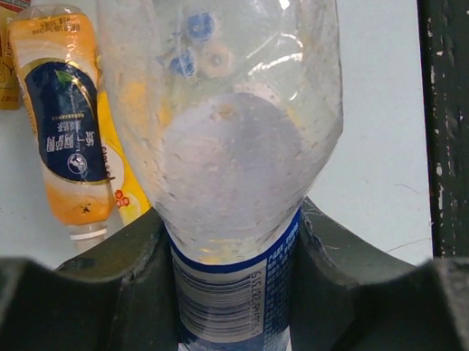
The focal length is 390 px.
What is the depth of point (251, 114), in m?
0.064
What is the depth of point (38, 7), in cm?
33.0
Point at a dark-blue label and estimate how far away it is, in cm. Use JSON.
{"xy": [62, 90], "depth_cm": 32.4}
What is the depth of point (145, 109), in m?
0.069
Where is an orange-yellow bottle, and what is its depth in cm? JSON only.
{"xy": [51, 32], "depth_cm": 32.5}
